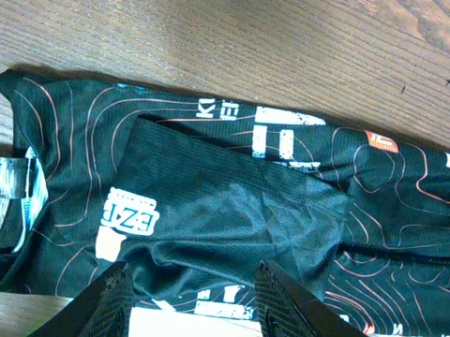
Would a 7 cm advance of the TCP along its approach vector fall short of the fabric near 399,197? (Y/N)
Answer: Y
Would a move to the left bring the gripper in line with the fabric near 399,197? (Y/N)
Answer: N
